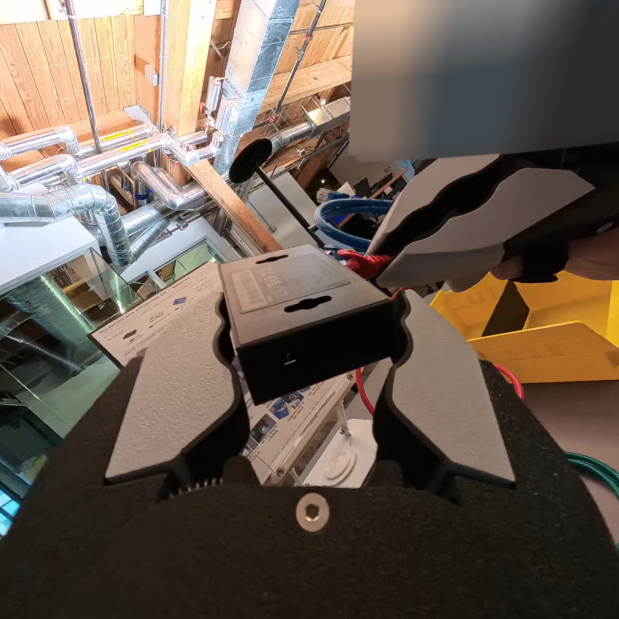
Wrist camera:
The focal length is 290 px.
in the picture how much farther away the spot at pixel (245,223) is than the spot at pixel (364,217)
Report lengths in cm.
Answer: about 92 centimeters
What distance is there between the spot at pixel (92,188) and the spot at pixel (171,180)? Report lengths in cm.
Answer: about 109 centimeters
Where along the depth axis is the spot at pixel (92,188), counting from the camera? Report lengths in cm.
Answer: about 244 centimeters
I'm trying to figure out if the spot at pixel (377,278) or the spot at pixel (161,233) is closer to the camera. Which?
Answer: the spot at pixel (377,278)
